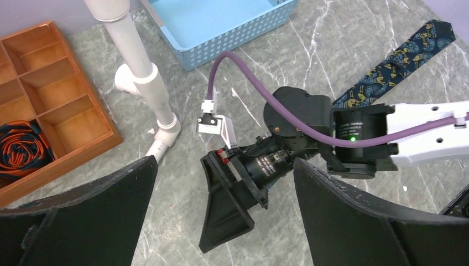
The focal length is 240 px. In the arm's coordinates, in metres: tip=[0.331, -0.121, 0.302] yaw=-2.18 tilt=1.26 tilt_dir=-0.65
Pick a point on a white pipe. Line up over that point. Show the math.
White pipe: pixel (145, 77)
Where the gripper would land: (215, 193)
Gap right in the image ≈ -0.089 m
Gap up in the image ≈ 0.126 m
Image right, in the arm's axes = (cos(yaw), sin(yaw)) = (cos(-2.18), sin(-2.18)) = (-0.572, -0.820)
Image up, in the arm's axes = (-sin(yaw), cos(yaw)) = (0.820, -0.572)
Move = gap right × image right + gap up × image up = -0.089 × (-0.572, -0.820) + 0.126 × (0.820, -0.572) = (0.154, 0.001) m
Target = tip + move = (0.331, -0.121) + (0.154, 0.001) = (0.485, -0.120) m
Distance to move = √(0.154² + 0.001²) = 0.154 m
Lined up before moving (within 0.02 m)? 0.154 ≥ 0.02, so no
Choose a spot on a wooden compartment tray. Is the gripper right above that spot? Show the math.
Wooden compartment tray: pixel (66, 94)
Where the gripper would land: (215, 193)
Gap right in the image ≈ -0.281 m
Gap up in the image ≈ 0.189 m
Image right, in the arm's axes = (cos(yaw), sin(yaw)) = (cos(-2.18), sin(-2.18)) = (-0.572, -0.820)
Image up, in the arm's axes = (-sin(yaw), cos(yaw)) = (0.820, -0.572)
Move = gap right × image right + gap up × image up = -0.281 × (-0.572, -0.820) + 0.189 × (0.820, -0.572) = (0.316, 0.122) m
Target = tip + move = (0.331, -0.121) + (0.316, 0.122) = (0.647, 0.001) m
Distance to move = √(0.316² + 0.122²) = 0.339 m
Lined up (within 0.02 m)? 0.339 ≥ 0.02, so no
